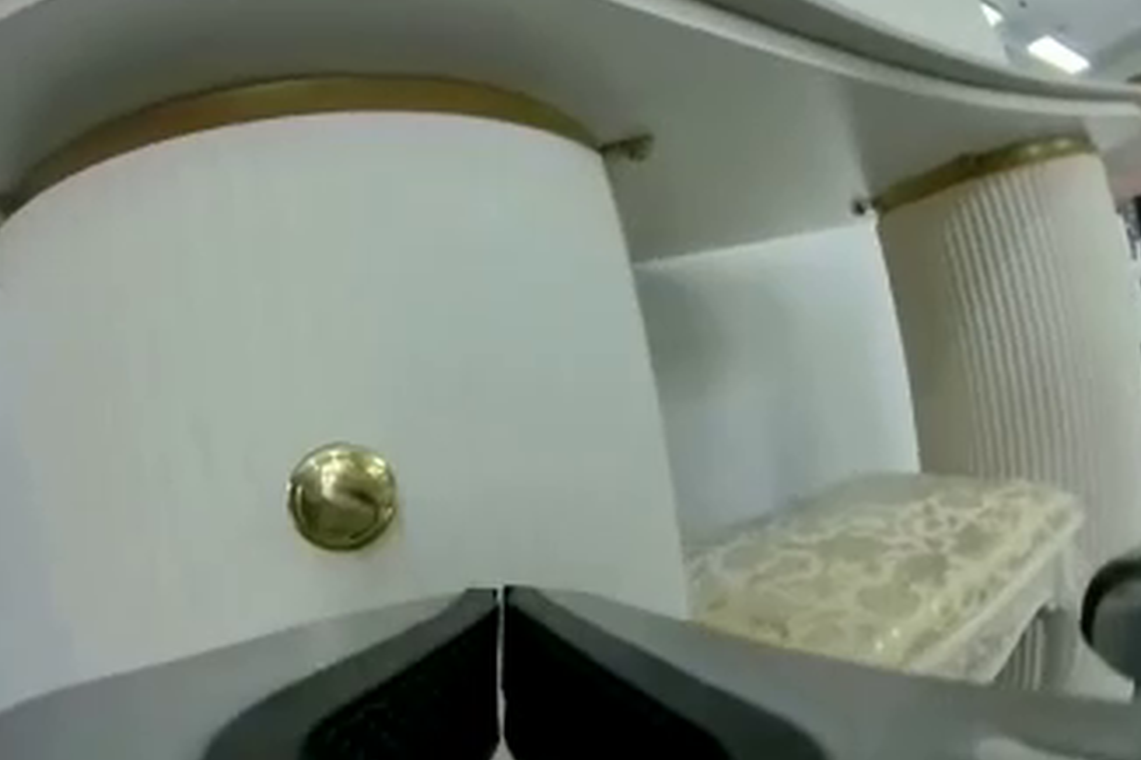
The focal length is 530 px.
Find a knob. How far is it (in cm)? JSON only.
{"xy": [341, 495], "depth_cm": 13.1}
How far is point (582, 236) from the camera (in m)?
0.202
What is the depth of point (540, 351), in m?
0.175
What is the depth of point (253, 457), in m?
0.131
